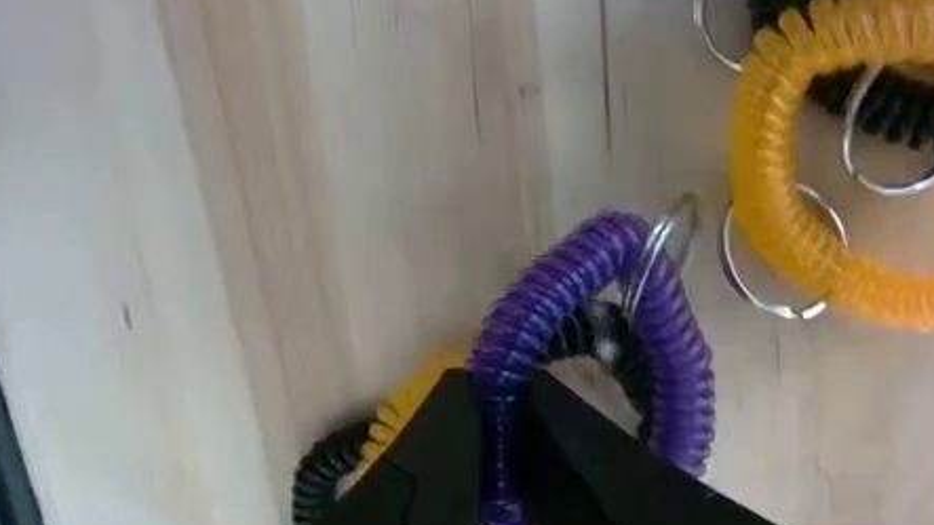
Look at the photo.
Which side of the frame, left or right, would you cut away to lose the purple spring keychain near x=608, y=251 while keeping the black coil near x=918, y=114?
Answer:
left
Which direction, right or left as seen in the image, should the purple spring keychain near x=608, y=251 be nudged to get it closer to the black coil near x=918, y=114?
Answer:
right
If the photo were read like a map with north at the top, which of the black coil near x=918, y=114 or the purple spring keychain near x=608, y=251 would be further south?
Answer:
the purple spring keychain
